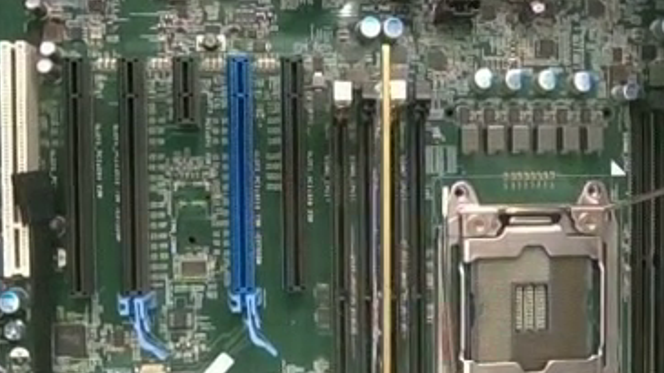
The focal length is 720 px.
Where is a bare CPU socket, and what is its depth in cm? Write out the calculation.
Position in the image: (532, 297)
Edges: (439, 307), (619, 307)
Apparent size = 619 − 439 = 180 px
Physical size ≈ 7.7 cm
Depth = focal length × physical size / apparent size = 720 × 7.7 / 180 = 30.8 cm
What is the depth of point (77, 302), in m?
0.275
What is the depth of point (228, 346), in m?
0.281
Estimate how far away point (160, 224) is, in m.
0.278
